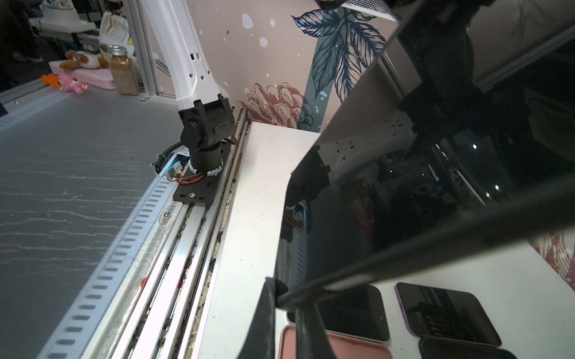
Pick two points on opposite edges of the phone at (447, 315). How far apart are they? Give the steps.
Real size: about 8.0 cm
Edges: (444, 338), (452, 290)
Apparent size = sqrt((452 - 444)^2 + (338 - 290)^2) = 49 px
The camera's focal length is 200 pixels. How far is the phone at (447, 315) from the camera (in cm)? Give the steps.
Distance from the camera = focal length * real size / apparent size = 200 * 8.0 / 49 = 32.7 cm
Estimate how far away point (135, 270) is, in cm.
28.7
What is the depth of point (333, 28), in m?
0.56
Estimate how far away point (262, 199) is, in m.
0.42
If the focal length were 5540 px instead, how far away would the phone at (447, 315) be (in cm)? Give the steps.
Distance from the camera = focal length * real size / apparent size = 5540 * 8.0 / 49 = 904.5 cm
